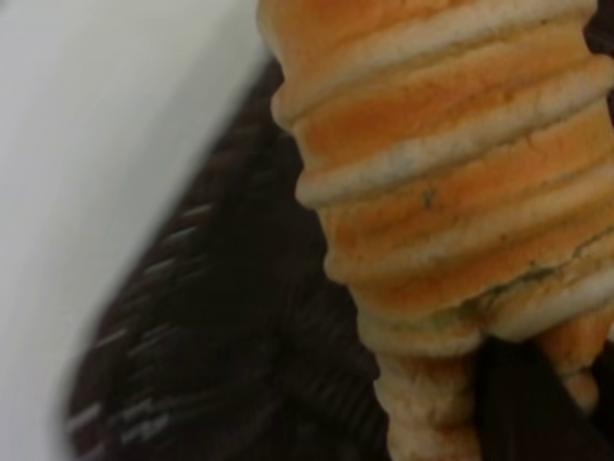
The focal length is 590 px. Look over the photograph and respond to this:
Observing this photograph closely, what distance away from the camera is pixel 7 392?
0.309m

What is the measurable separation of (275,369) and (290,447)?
0.122 ft

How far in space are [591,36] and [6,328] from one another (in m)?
0.340

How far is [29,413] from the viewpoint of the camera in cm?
30.5

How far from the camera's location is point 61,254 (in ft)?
1.051

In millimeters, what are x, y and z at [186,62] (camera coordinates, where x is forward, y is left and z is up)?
(333, 71, 99)

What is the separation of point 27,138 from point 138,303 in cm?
11.9

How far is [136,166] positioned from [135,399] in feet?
0.406

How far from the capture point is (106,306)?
1.020 feet

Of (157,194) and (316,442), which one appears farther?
(157,194)

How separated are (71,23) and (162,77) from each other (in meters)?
0.069

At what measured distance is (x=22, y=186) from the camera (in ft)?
1.089

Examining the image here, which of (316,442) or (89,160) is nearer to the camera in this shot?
(316,442)

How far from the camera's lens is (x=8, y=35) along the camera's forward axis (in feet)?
1.164

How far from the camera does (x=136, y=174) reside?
1.062 ft

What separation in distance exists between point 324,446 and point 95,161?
0.642 feet

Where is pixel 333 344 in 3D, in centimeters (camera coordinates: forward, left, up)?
(29.1, -1.0, -5.3)

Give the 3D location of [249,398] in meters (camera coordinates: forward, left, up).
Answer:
(0.292, 0.031, -0.080)

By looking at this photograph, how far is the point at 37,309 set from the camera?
0.316 meters

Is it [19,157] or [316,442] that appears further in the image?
[19,157]

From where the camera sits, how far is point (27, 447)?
0.302m
